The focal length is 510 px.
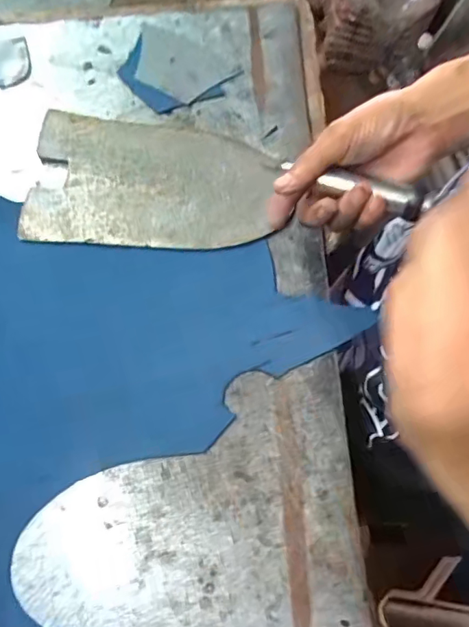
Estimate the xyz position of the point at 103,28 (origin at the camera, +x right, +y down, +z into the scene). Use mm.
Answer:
(-149, -313, 602)

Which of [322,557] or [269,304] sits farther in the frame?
[269,304]

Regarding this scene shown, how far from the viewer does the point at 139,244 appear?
50.3 cm

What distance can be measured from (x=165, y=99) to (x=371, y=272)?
29.0 cm

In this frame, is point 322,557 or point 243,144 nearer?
point 322,557

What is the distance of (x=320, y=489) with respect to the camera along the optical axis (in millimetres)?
429

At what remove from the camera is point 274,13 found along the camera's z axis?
605 millimetres

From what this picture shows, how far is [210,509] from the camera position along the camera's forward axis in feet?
1.363

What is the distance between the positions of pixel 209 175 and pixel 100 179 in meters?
0.110

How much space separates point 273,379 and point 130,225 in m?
0.204

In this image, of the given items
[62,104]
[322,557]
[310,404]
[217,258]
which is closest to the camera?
[322,557]

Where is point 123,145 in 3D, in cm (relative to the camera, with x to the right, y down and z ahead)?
(-11.7, -16.8, 54.3)

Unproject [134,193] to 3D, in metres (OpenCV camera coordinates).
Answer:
(-0.101, -0.116, 0.521)

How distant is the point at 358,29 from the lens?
1667mm

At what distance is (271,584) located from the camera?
0.395 metres

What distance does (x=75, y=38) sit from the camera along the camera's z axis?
0.596 metres

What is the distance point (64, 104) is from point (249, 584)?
19.95 inches

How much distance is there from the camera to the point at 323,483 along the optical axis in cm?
43.1

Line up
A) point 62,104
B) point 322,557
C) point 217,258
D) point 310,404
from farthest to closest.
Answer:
point 62,104 → point 217,258 → point 310,404 → point 322,557

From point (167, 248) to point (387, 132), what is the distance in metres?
0.214

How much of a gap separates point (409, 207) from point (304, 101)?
227mm

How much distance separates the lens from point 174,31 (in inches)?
23.80
